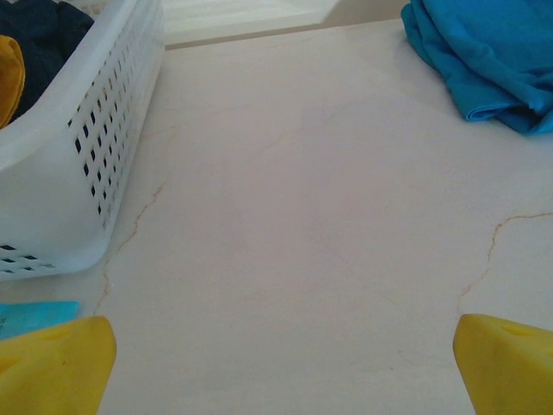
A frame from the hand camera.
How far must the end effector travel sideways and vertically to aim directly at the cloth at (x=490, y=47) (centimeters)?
16.7 to the right, 7.1 up
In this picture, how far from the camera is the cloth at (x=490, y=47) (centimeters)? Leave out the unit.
26.8
